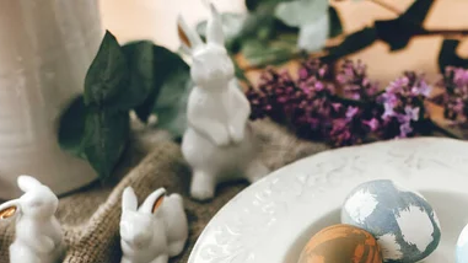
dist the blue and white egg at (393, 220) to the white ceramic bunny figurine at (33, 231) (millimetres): 202
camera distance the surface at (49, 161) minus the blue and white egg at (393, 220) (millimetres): 107
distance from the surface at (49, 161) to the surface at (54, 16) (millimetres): 95
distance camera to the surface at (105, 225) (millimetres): 677
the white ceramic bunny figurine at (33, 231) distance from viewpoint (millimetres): 642
